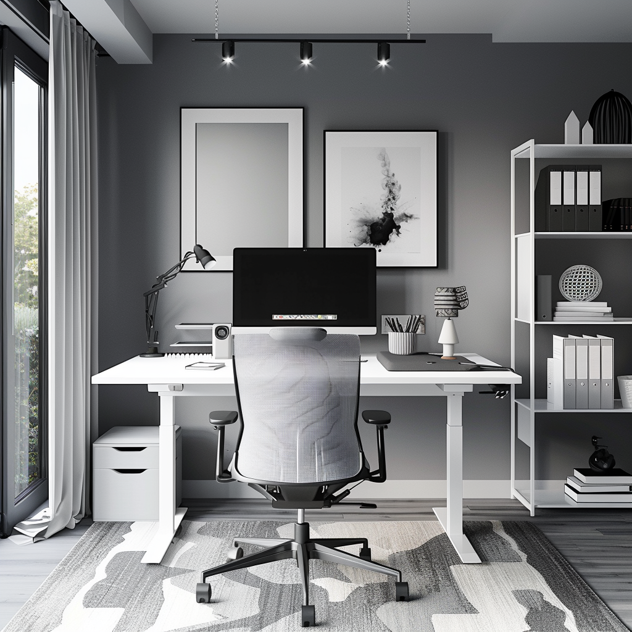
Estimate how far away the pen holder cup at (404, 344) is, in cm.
298.8
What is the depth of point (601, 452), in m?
3.033
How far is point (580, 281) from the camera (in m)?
3.152
